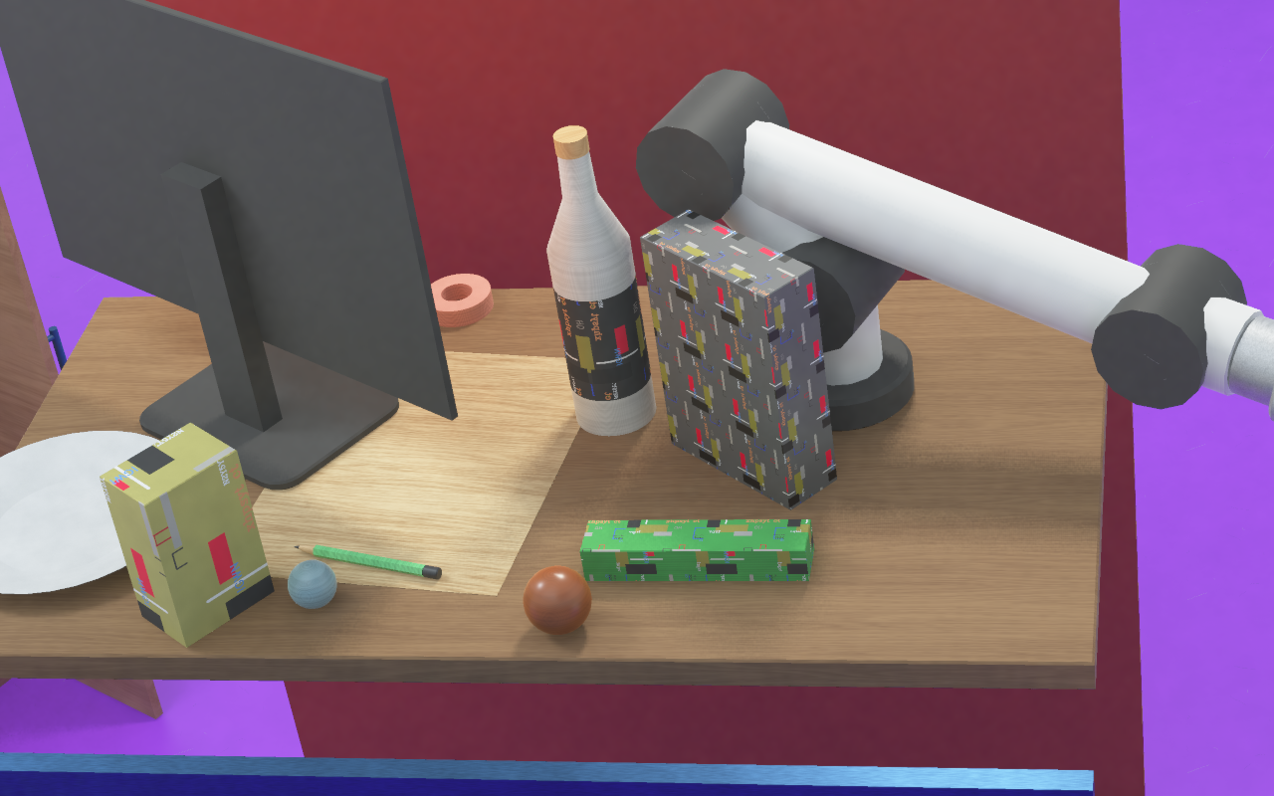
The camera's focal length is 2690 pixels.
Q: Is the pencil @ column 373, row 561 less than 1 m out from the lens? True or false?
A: false
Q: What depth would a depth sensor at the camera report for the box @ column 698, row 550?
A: It's roughly 2.29 m from the lens.
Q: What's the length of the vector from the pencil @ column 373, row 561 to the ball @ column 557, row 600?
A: About 0.22 m, straight-line.
